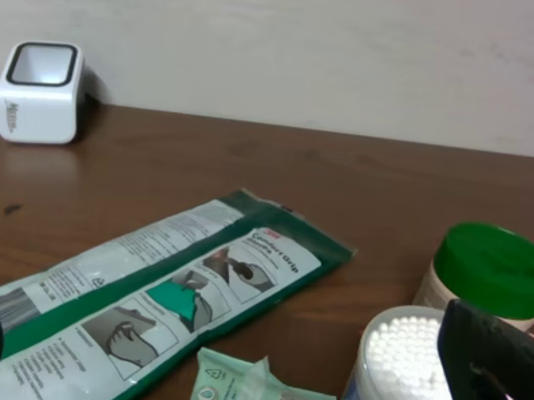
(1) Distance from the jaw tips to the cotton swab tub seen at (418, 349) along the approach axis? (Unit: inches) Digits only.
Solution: 3.3
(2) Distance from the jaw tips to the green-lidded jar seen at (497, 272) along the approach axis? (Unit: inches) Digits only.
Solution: 5.5
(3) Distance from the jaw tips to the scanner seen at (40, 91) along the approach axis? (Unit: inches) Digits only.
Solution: 15.7
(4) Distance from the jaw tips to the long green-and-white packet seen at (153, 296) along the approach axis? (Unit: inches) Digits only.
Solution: 6.4
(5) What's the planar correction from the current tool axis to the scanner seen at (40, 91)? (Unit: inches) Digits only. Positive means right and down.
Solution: -7.6, 1.5
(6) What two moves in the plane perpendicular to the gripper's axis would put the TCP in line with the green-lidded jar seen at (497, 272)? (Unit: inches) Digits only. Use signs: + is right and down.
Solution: 6.6, 3.4
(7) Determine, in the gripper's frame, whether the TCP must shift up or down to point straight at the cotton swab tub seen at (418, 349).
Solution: down
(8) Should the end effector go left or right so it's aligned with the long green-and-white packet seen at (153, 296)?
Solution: left
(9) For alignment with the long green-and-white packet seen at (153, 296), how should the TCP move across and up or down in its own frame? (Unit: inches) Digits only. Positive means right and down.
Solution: -1.7, 4.8
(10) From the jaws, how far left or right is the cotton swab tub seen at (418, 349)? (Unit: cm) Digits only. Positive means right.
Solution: 9.7
